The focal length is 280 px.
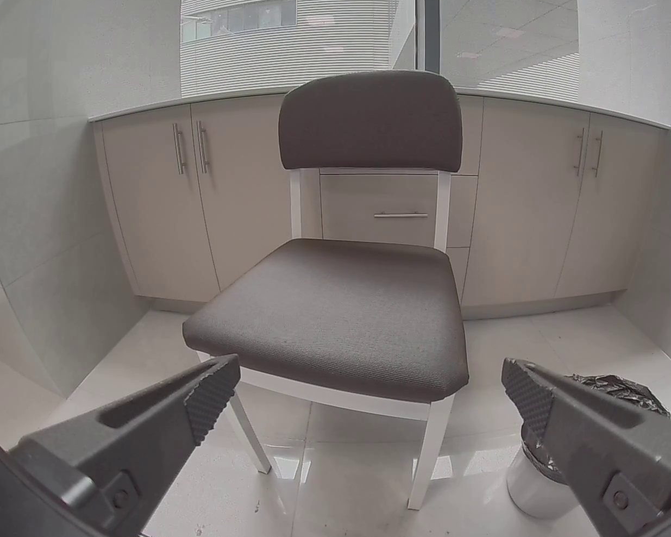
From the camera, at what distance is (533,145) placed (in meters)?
0.63

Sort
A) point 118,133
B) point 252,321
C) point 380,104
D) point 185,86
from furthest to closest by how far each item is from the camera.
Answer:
point 185,86
point 118,133
point 380,104
point 252,321

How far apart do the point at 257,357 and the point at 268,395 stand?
0.55 metres

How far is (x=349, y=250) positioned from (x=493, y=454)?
599 mm

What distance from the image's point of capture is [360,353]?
312mm

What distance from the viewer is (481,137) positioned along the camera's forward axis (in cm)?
64.6

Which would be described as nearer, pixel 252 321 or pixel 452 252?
pixel 252 321

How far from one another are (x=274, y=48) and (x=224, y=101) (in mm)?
623

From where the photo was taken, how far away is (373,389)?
297mm

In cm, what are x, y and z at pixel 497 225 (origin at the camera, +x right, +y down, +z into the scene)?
(48.9, -12.0, 76.2)

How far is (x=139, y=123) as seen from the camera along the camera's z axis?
69.4cm

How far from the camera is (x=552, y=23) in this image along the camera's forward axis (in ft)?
2.51

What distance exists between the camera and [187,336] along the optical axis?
1.205 feet

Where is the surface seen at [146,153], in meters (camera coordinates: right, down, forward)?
(-0.593, -0.332, 0.741)

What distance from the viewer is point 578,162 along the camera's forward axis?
24.95 inches

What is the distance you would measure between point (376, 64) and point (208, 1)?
2.897ft

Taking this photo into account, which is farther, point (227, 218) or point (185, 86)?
point (185, 86)

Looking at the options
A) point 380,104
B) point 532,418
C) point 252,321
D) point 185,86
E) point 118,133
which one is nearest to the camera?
point 532,418

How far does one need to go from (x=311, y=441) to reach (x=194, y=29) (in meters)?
1.68

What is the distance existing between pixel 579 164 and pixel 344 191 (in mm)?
744

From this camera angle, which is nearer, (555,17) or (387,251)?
(387,251)

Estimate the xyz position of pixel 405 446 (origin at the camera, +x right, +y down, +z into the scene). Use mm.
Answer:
(157, 438, 625)

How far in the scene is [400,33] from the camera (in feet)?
3.03
